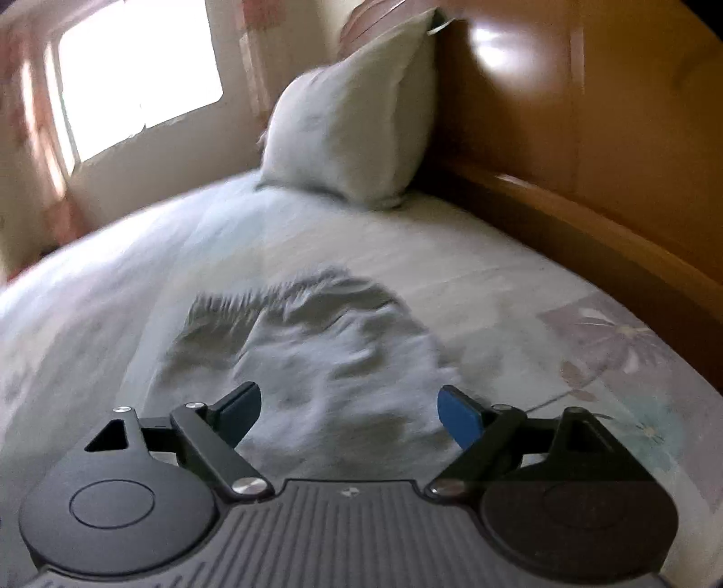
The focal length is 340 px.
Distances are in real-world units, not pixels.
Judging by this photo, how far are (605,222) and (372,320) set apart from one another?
8.99 inches

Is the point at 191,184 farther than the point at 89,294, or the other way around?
the point at 191,184

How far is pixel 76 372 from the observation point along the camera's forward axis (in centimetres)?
30.7

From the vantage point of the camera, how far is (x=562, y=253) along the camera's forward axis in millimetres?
305

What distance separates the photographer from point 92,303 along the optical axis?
0.463m

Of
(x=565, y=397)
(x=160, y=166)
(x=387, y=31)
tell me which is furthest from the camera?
(x=160, y=166)

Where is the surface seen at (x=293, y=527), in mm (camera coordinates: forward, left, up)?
(47, 10, -36)

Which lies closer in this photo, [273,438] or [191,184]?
[273,438]

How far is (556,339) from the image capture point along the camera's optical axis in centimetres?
21.7

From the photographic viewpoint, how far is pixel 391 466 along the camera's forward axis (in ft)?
0.471

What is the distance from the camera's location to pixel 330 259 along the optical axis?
39.5 cm

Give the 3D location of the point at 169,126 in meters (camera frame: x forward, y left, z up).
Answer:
(1.873, 1.298, 1.306)

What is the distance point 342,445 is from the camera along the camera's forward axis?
0.152 metres

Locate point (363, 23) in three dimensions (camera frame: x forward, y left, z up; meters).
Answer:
(0.728, -0.035, 0.852)

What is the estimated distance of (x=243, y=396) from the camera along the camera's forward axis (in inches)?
4.29

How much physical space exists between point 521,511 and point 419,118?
55.8cm

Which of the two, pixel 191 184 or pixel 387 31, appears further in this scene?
pixel 191 184

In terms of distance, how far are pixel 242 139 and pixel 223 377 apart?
7.596ft

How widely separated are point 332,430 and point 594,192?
0.307 meters

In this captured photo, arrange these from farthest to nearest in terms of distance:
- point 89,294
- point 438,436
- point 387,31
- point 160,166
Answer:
1. point 160,166
2. point 89,294
3. point 387,31
4. point 438,436

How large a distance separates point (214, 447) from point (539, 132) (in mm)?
396

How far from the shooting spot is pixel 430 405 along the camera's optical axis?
164 millimetres

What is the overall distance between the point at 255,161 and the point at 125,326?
6.900ft
